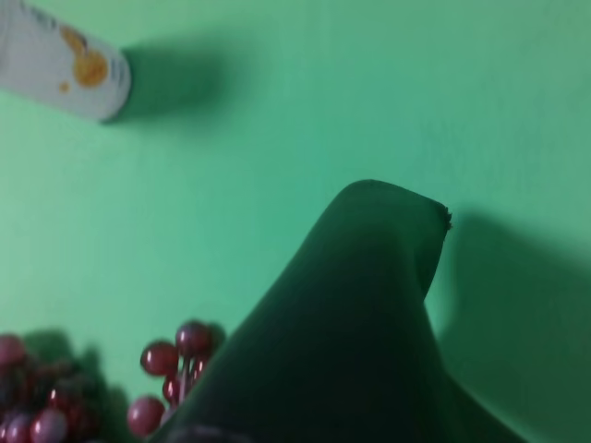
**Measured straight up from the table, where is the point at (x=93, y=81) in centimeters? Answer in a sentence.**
It's 2.9 cm up.

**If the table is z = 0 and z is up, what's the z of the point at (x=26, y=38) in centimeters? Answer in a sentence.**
It's 7.3 cm up.

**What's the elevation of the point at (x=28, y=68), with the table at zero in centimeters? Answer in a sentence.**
It's 6.6 cm up.

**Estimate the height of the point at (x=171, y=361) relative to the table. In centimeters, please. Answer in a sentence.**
Its height is 2.1 cm.

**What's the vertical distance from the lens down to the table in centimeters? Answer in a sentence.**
The camera is at 22.9 cm.

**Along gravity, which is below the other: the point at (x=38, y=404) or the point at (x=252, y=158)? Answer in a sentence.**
It's the point at (x=252, y=158).

